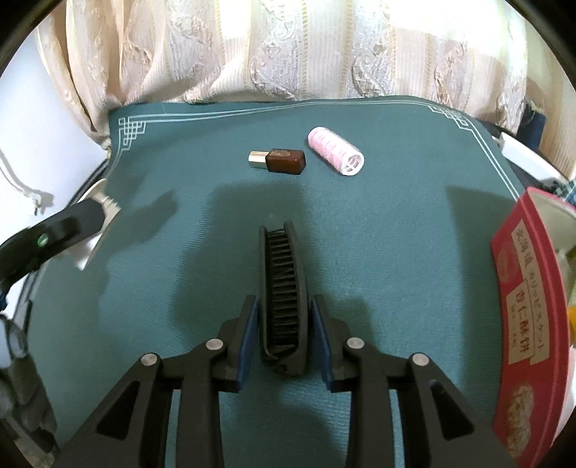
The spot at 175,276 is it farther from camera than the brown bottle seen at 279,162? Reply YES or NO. NO
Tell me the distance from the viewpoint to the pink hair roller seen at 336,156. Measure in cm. About 19.0 cm from the camera.
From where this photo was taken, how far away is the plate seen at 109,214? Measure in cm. Its depth is about 10.1 cm.
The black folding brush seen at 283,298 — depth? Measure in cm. Approximately 11.9 cm.
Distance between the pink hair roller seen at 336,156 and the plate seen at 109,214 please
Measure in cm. Roughly 18.8 cm in a straight line.
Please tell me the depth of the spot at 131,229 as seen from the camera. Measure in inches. It's roughly 8.6 in from the lens.
